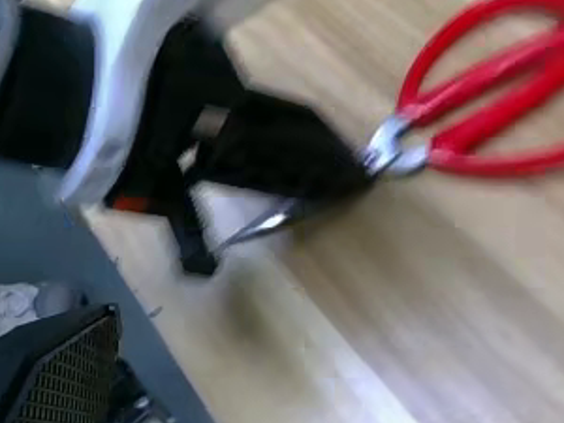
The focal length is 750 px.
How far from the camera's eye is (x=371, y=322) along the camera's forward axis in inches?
10.29

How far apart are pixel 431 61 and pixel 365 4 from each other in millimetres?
53

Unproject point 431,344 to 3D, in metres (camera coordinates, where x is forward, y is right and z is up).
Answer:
(0.250, 0.051, -0.045)

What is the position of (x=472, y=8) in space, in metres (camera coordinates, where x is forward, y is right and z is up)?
(0.324, 0.082, 0.088)

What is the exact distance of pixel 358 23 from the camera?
0.347m

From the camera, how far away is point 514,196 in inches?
10.70

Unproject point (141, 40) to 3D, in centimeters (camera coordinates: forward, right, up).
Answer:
(20.6, -3.8, 4.6)

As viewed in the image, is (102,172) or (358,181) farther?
(358,181)

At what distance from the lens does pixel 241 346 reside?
0.895ft

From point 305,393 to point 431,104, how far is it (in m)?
0.127

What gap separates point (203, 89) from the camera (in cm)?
22.4

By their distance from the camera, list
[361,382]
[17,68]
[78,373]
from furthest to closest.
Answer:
[361,382] → [17,68] → [78,373]

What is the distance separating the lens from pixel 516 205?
0.270 m

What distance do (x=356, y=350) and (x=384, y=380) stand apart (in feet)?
0.050

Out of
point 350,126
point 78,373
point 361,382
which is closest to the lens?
point 78,373

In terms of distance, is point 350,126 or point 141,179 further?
point 350,126

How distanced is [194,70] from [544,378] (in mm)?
145

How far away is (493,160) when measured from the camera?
276mm

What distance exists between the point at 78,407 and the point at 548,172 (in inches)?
8.99

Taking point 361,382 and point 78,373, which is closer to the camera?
point 78,373

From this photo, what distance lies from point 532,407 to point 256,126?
126mm

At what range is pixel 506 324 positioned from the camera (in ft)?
0.806

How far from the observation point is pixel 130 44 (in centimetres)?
20.5
